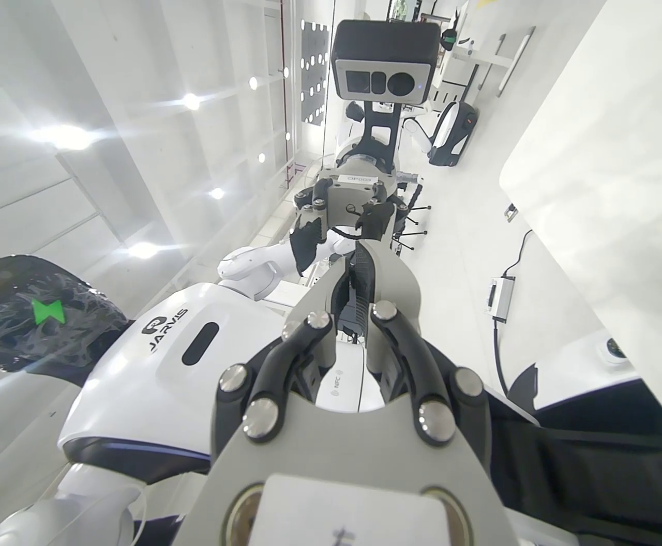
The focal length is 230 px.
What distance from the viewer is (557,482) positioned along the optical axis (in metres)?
0.490

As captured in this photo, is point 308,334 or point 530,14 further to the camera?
point 530,14

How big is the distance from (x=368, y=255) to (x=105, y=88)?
534.1cm

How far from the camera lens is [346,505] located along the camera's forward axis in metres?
0.045

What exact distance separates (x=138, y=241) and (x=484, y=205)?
5.536 meters

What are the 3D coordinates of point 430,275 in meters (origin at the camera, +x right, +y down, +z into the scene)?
(0.985, 0.249, 2.871)

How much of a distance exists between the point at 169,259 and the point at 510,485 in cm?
600.1

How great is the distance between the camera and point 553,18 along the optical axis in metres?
1.651

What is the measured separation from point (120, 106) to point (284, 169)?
450.1 cm

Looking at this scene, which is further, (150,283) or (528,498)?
(150,283)

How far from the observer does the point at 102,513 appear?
0.922 ft

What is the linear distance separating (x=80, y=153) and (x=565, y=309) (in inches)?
223.66

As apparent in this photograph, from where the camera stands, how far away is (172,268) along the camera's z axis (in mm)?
4941

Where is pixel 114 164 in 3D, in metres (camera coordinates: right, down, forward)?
(-3.787, -1.452, 3.692)

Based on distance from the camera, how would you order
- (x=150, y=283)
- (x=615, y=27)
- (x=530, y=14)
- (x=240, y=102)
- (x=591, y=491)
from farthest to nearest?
(x=240, y=102), (x=150, y=283), (x=530, y=14), (x=591, y=491), (x=615, y=27)

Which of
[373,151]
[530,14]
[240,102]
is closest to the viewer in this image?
[373,151]

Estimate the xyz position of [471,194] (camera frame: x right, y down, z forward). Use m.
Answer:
(1.189, -0.605, 2.267)

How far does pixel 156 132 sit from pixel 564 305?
228.38 inches

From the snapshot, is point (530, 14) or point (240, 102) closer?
point (530, 14)

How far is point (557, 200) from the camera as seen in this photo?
0.398 metres

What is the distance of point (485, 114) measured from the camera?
2385 mm

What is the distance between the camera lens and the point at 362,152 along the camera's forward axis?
0.243m

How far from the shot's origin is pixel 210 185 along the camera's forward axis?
17.165ft
